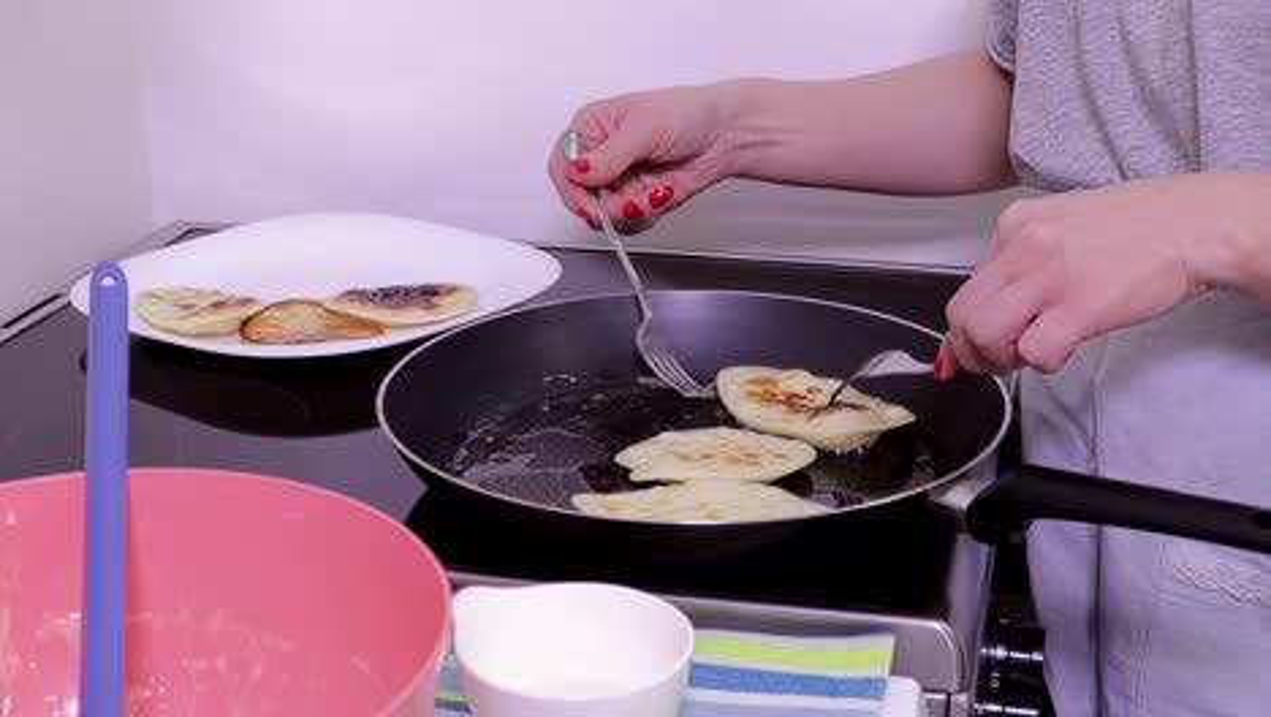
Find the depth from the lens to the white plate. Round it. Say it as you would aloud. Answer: One hundred twenty-three centimetres
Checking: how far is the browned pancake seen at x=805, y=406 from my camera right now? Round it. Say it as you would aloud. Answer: One hundred five centimetres
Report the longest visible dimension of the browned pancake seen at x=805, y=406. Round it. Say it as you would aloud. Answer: Nine centimetres
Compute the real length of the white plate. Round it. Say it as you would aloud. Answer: Twenty-seven centimetres
